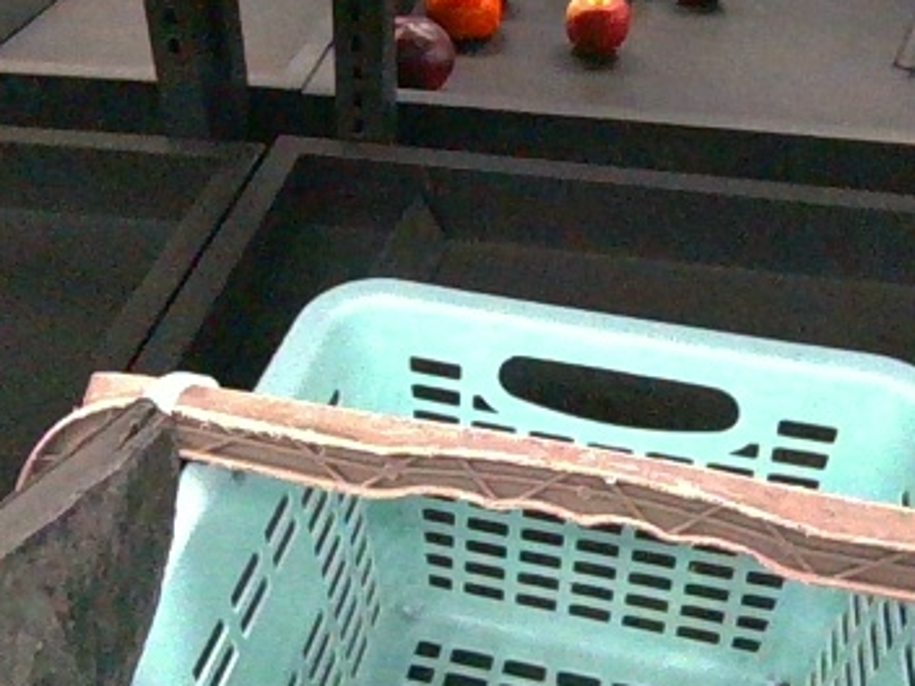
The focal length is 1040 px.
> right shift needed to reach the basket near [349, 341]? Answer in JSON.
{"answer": false}
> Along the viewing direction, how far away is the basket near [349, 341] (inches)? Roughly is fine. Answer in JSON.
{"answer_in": 18}
